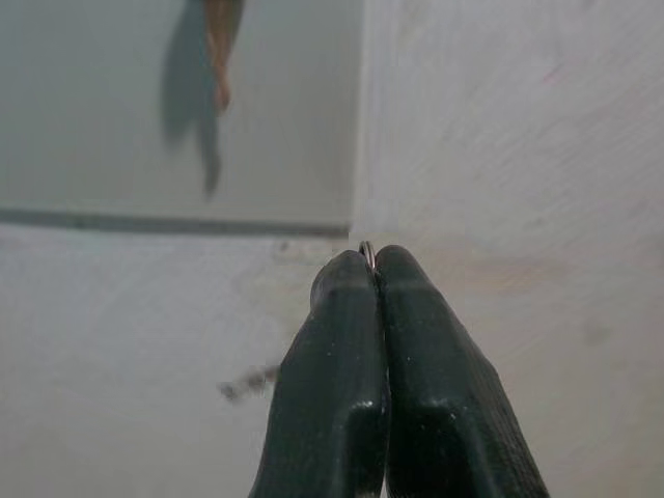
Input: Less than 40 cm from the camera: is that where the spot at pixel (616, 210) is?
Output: yes
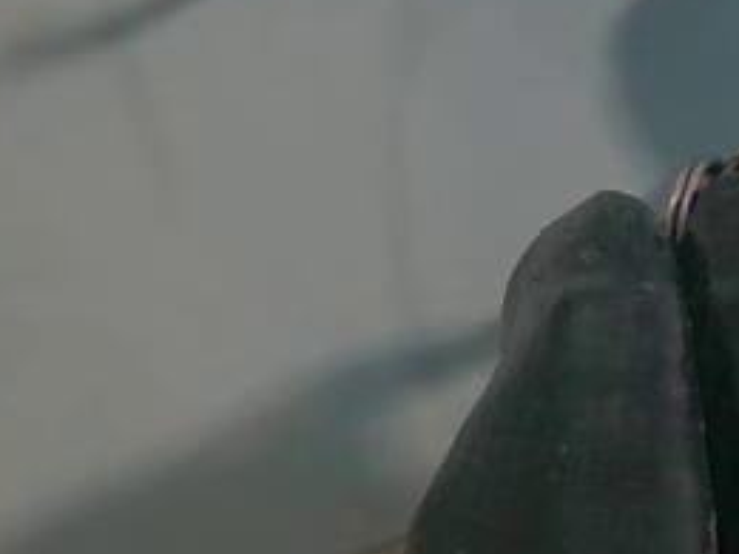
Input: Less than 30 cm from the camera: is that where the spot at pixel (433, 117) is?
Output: yes
